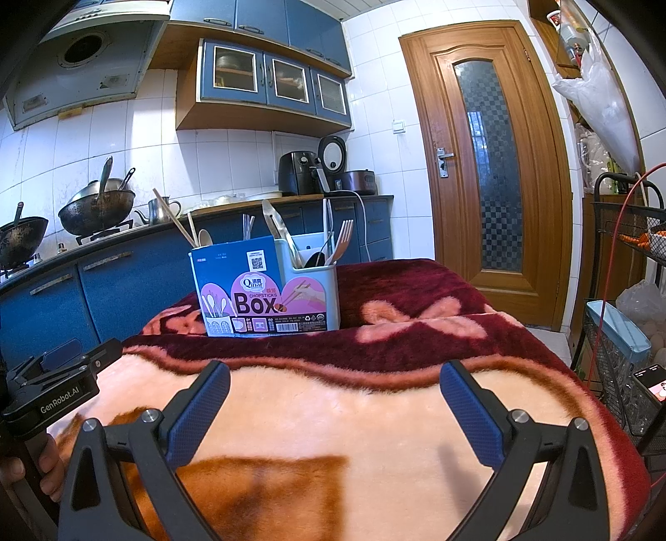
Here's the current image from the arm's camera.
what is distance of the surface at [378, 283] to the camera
Looks like 0.442 m.
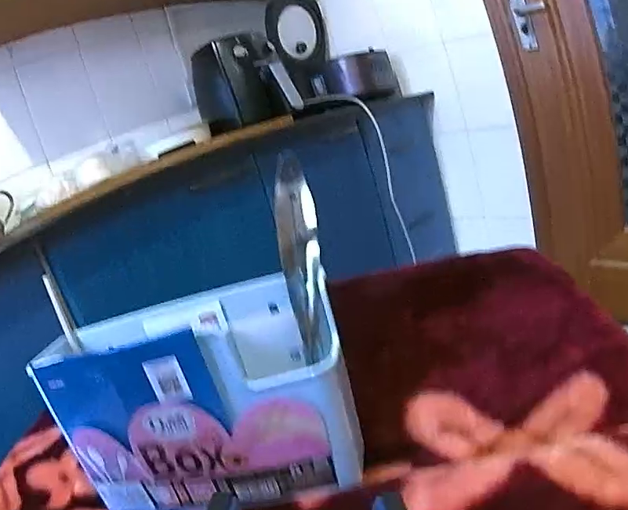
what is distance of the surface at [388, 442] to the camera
Looks like 0.296 m.
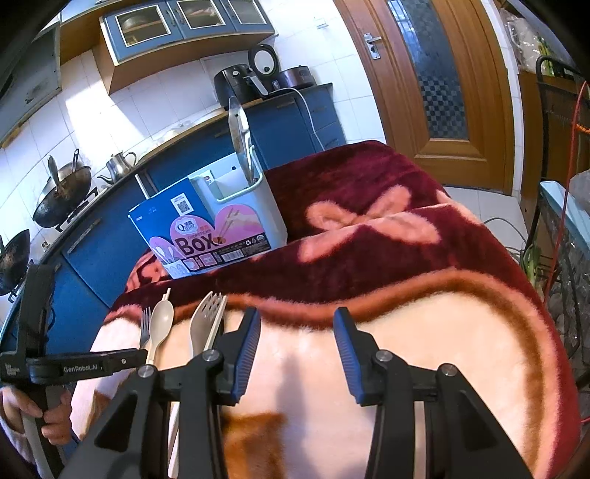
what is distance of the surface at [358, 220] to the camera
Looks like 0.271 m.
